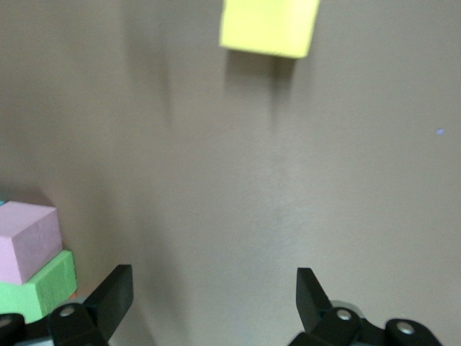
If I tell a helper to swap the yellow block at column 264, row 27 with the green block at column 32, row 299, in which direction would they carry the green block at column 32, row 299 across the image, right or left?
Right
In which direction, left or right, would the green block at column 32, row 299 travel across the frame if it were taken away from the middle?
Left
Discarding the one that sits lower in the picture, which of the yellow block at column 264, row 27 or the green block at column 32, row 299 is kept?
The yellow block
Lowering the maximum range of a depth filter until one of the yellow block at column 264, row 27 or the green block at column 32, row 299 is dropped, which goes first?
The green block
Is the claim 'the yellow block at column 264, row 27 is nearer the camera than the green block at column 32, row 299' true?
Yes
